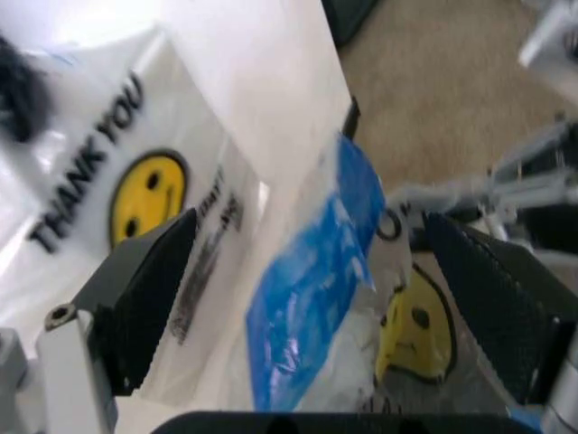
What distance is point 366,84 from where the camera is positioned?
0.900 meters

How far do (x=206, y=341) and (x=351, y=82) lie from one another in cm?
74.4

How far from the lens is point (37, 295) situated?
0.289 m

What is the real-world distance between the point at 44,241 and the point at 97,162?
0.273ft

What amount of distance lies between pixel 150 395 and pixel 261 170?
32.7cm

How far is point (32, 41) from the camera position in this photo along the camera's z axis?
286 millimetres

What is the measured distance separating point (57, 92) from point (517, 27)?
3.053 ft

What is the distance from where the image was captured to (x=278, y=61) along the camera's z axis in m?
0.565

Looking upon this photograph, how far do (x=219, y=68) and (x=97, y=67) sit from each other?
179mm

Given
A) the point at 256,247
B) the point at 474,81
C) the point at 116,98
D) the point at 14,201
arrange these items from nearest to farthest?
1. the point at 14,201
2. the point at 116,98
3. the point at 256,247
4. the point at 474,81

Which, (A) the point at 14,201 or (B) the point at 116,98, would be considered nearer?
(A) the point at 14,201

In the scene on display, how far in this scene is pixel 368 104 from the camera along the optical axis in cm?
86.5

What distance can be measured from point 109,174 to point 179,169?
86 millimetres

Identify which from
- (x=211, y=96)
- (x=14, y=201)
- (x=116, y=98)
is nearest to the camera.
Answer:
(x=14, y=201)

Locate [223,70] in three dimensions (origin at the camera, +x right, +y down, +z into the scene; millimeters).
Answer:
(-102, -177, 468)

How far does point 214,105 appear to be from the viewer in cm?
46.1

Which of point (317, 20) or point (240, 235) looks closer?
point (240, 235)

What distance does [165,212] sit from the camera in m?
0.397

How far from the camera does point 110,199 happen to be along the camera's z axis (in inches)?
13.50

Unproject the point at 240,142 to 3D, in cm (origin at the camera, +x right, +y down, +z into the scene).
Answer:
(-8.1, -9.9, 51.1)

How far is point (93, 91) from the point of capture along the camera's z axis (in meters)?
0.318

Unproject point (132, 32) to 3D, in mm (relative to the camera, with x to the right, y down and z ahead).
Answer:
(-186, -167, 349)

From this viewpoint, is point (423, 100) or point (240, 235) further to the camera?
point (423, 100)
